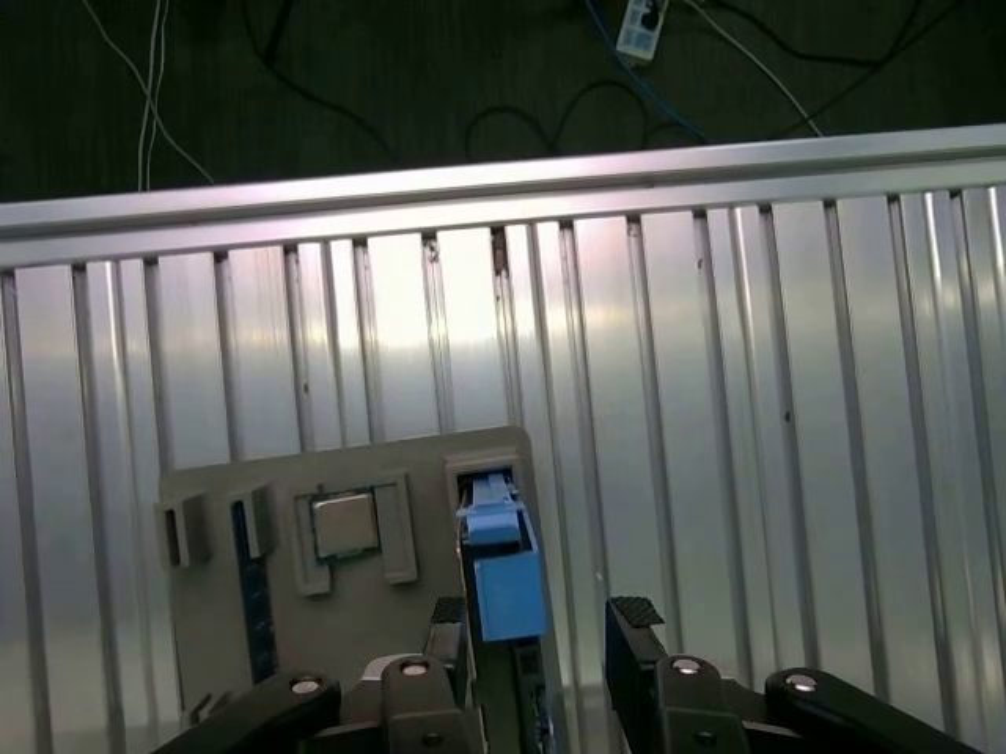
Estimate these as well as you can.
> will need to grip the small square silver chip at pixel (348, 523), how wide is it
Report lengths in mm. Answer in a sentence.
The width across the small square silver chip at pixel (348, 523) works out to 31 millimetres.
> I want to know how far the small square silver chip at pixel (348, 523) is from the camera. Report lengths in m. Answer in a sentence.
Looking through the camera, the small square silver chip at pixel (348, 523) is about 0.338 metres away.
